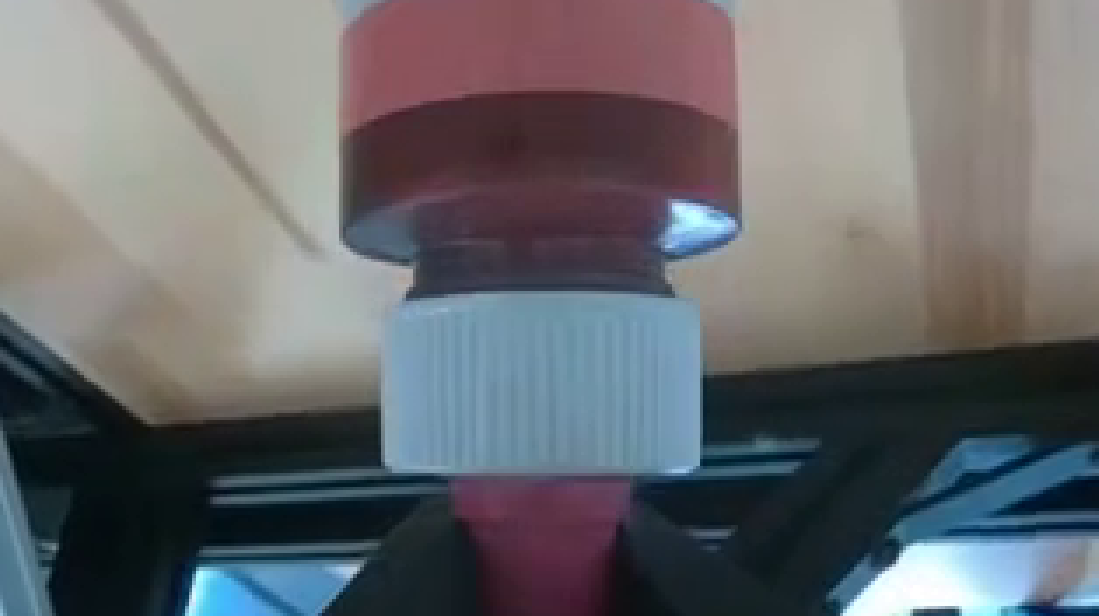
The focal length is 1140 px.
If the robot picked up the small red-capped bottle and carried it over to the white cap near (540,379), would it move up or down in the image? down
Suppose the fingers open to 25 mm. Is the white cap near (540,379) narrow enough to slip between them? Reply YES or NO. YES
